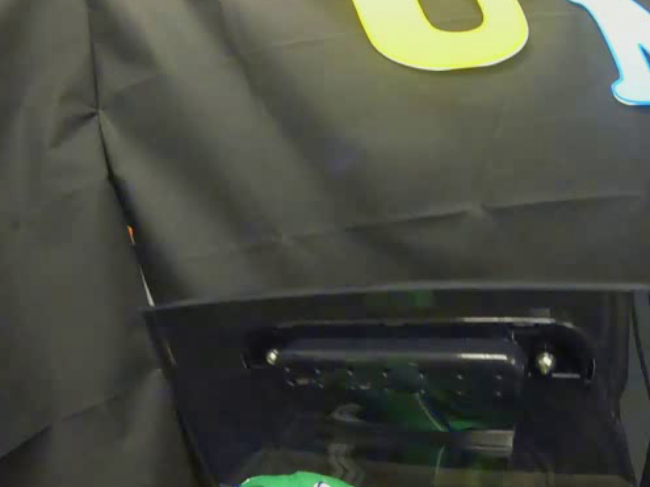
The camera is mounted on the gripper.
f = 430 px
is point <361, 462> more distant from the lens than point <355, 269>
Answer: no
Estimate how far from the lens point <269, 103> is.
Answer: About 26.9 inches from the camera.
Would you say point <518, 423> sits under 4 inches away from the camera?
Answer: no
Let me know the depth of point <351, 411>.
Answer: The depth is 9.7 inches.
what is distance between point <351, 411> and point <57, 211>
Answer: Around 23.5 inches.
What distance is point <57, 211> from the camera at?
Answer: Maybe 23.6 inches.
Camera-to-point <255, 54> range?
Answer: Somewhere near 26.5 inches.
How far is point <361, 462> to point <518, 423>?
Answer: ~4.7 inches
